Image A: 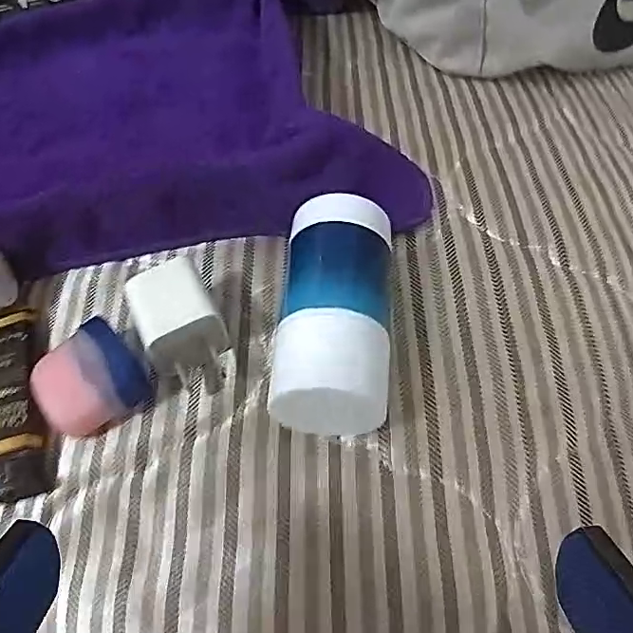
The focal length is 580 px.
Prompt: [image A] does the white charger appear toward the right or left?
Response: Left

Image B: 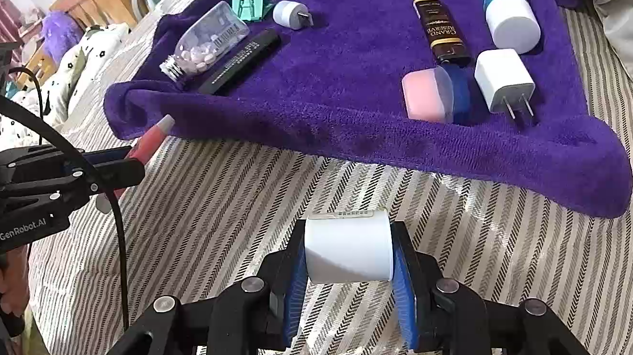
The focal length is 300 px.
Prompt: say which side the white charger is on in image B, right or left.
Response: Right

